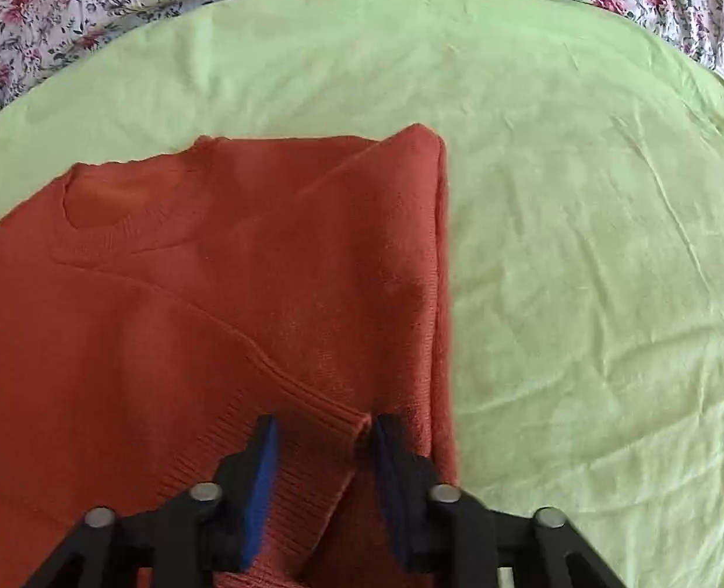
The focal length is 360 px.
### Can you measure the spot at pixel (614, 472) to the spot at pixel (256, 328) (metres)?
That's roughly 0.159 metres.

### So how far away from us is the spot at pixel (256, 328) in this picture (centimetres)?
14.3 centimetres, roughly.

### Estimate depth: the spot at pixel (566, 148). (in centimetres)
Estimated at 18.6 centimetres.

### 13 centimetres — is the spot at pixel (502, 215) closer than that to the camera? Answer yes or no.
no

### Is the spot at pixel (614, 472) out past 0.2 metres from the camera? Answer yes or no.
no

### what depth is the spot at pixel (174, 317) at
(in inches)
Somewhere near 6.0 inches.

